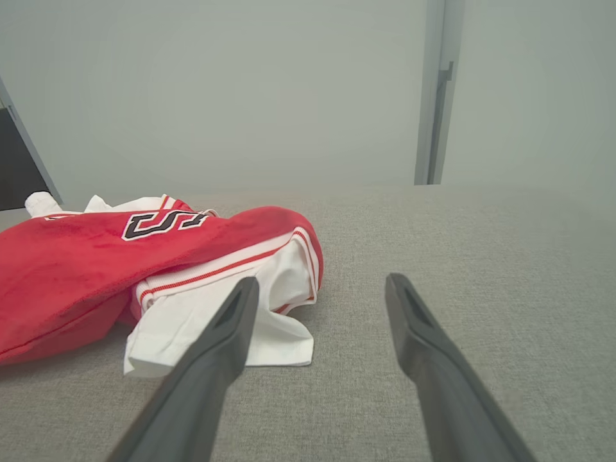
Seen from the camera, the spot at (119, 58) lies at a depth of 71.7 cm.
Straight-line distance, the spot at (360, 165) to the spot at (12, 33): 82.9 cm.
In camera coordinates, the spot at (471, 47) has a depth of 64.6 cm.
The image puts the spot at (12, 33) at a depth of 71.0 cm.
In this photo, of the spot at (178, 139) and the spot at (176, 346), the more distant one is the spot at (178, 139).
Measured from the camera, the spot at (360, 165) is 78.1 cm away.
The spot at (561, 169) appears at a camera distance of 74.0 cm.
